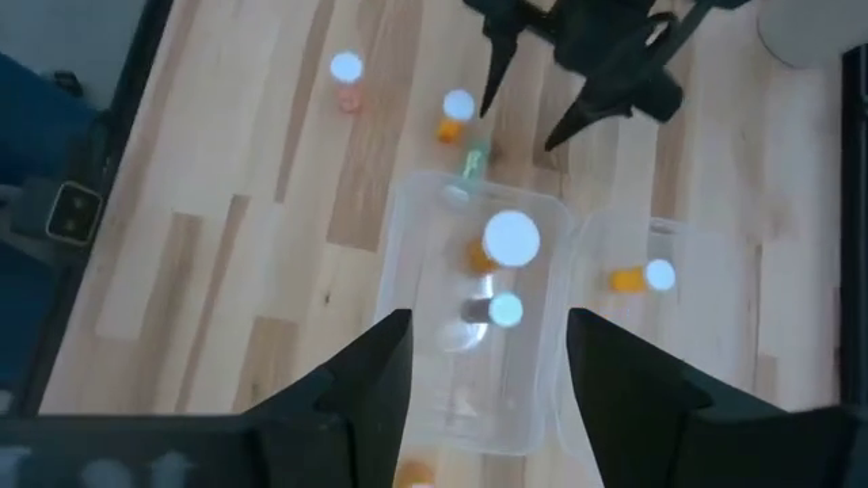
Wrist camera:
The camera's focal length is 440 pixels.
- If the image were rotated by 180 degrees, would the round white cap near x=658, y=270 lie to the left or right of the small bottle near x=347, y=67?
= left
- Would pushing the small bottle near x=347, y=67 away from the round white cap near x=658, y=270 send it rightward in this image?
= no
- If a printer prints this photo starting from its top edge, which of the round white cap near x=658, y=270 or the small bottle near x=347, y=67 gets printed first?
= the small bottle
